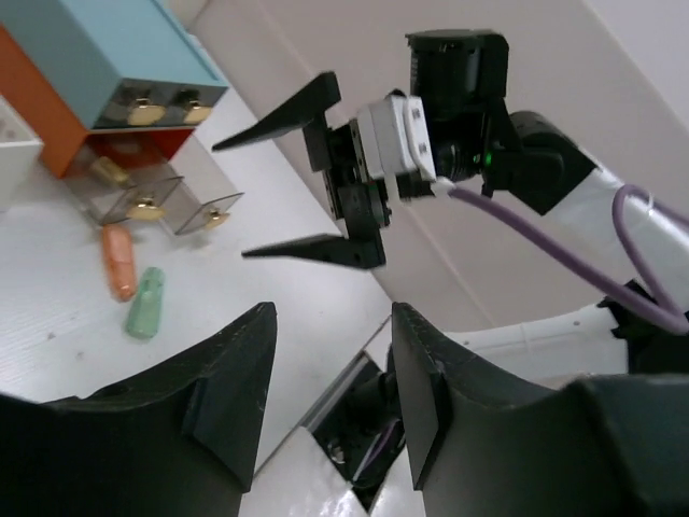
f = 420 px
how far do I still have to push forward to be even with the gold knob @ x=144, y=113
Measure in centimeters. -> 29.2 centimeters
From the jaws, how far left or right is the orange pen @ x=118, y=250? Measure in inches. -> left by 8.9 inches
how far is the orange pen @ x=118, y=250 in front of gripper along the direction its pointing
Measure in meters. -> 0.199 meters
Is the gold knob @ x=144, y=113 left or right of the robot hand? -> left
